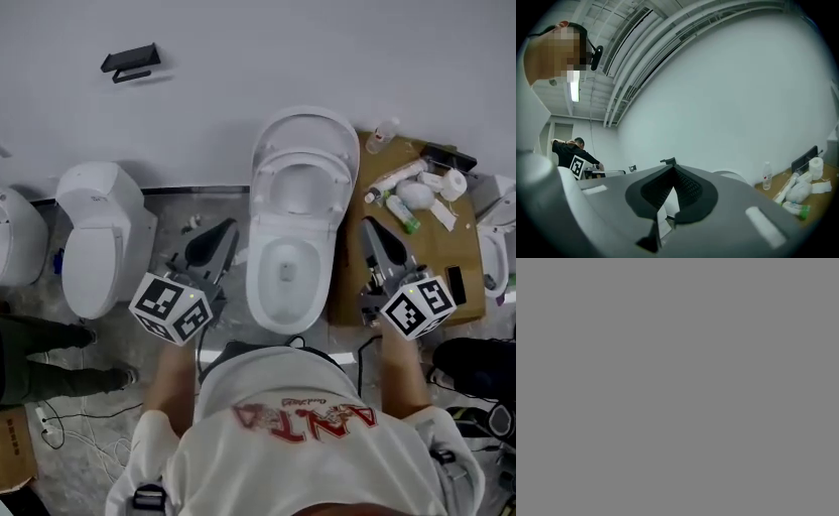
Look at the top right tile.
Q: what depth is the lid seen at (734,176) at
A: Estimated at 31.6 centimetres.
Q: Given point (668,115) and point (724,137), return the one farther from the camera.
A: Probably point (668,115).
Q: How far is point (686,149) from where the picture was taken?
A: Somewhere near 77.0 centimetres.
